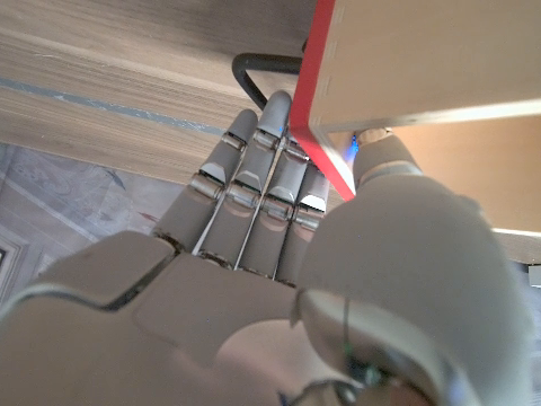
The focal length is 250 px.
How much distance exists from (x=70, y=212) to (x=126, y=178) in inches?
4.92

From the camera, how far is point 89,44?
22.3cm

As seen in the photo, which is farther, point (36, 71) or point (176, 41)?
point (36, 71)

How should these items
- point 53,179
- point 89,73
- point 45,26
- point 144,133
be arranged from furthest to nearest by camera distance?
point 53,179, point 144,133, point 89,73, point 45,26

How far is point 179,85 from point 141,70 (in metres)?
0.035

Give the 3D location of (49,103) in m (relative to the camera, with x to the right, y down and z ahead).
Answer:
(-0.294, -0.122, 0.333)

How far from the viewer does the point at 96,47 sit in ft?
0.739

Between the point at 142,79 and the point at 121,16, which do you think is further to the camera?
the point at 142,79

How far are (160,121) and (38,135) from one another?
312mm

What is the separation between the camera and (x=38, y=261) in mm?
488

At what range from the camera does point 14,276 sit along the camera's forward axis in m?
0.480

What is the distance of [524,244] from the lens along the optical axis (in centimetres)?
48.1

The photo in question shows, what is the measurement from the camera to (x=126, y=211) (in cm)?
52.4

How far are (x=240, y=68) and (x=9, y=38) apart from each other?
233 millimetres

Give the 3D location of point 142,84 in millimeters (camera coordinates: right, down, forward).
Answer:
(-132, -112, 260)

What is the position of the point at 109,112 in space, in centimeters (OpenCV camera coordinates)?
(-20.7, -10.7, 32.4)

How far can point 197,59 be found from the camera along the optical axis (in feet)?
0.705

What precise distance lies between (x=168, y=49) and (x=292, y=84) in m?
0.106

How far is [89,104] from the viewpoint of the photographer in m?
0.316

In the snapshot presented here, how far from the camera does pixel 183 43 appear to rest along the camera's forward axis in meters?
0.203

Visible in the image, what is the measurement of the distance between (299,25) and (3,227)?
0.673m

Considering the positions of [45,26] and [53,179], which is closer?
[45,26]

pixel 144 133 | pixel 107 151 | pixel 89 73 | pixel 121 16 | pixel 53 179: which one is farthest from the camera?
pixel 53 179
